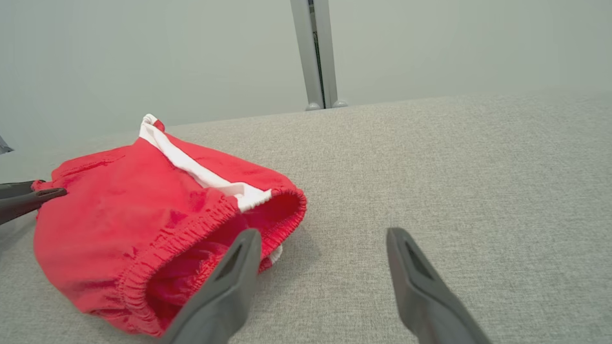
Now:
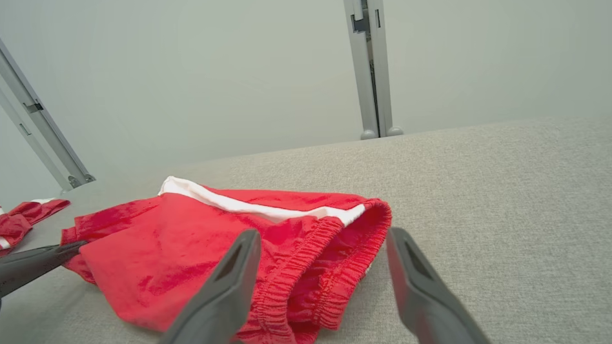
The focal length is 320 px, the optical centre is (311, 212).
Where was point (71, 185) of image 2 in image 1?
out of view
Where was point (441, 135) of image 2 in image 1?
[373, 109]
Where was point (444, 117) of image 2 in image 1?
[388, 92]
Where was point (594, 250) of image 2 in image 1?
[498, 225]
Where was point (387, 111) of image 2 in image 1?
[331, 83]
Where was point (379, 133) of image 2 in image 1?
[324, 107]
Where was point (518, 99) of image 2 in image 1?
[458, 76]
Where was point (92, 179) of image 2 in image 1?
[10, 150]
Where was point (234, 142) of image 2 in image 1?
[170, 113]
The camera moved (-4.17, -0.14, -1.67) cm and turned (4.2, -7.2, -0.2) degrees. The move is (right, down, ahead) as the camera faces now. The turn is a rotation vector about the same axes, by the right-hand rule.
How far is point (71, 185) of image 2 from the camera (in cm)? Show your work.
In image 1: out of view, so can't triangulate
Depth ≈ 101.6 cm
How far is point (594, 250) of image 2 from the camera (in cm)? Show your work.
In image 1: (498, 225)
Lens distortion: too large to triangulate
Depth ≈ 22.0 cm
